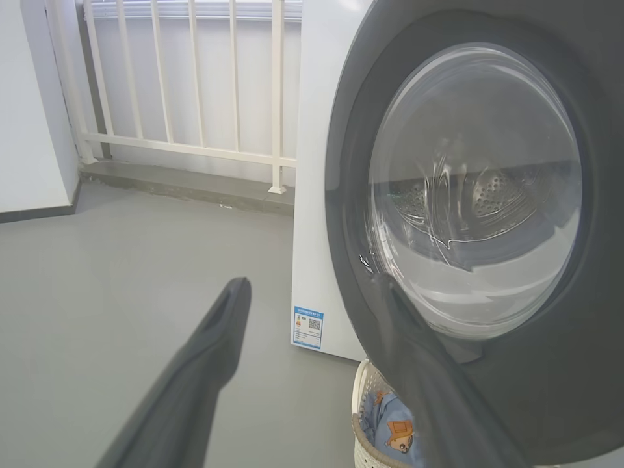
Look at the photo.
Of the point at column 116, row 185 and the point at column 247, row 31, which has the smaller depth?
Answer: The point at column 247, row 31
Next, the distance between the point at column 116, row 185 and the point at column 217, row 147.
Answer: 55.9 cm
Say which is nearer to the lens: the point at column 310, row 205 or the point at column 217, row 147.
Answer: The point at column 310, row 205
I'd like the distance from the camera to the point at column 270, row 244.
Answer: 118.0 cm
